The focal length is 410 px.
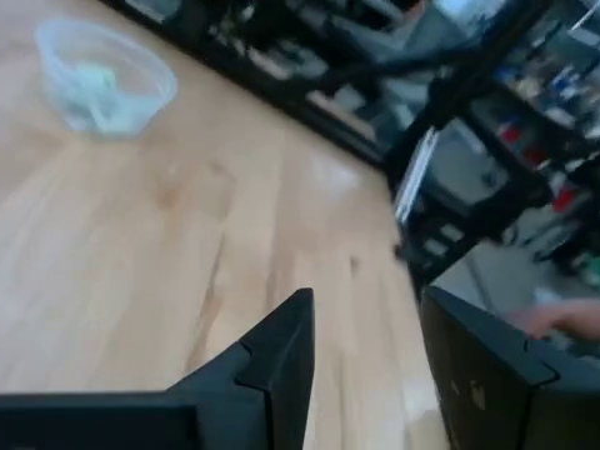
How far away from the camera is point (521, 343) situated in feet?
0.226

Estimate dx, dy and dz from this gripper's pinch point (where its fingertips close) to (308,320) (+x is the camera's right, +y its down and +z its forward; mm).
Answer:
(-16, 0, -21)

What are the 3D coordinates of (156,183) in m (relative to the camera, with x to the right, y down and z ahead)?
(-0.123, -0.036, 0.360)

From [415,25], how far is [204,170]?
5.521 feet

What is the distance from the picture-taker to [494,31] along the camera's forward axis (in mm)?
538

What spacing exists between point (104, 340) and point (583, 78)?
15.658ft

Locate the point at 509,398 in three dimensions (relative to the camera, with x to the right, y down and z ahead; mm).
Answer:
(33, 28, 62)

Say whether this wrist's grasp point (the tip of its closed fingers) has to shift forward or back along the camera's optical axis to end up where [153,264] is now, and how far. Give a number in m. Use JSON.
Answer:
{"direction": "forward", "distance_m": 0.190}

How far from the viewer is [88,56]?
37.6 centimetres

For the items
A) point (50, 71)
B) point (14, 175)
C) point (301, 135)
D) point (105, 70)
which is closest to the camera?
point (14, 175)

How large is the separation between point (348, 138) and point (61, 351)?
51.3cm

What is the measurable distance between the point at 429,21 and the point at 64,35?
1.723 meters

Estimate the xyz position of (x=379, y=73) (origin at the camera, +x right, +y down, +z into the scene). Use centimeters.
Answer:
(11.8, -22.4, 59.1)

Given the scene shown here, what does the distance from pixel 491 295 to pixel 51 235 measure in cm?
262.5

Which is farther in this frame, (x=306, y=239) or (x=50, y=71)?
(x=306, y=239)

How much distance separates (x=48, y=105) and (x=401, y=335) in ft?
1.248

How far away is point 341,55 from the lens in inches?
33.22

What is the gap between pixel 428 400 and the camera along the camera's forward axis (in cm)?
35.5

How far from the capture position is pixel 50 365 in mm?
220

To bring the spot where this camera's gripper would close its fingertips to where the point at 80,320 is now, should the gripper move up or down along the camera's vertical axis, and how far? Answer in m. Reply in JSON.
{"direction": "down", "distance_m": 0.036}

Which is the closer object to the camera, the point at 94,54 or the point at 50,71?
the point at 50,71

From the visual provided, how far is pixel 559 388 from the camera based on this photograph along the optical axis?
0.053 m

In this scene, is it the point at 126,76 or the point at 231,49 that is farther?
the point at 231,49

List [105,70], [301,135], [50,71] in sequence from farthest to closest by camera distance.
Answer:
1. [301,135]
2. [105,70]
3. [50,71]

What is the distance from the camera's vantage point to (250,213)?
40.4 centimetres

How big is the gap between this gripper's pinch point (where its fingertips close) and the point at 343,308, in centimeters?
27.9

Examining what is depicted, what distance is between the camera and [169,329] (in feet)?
0.887
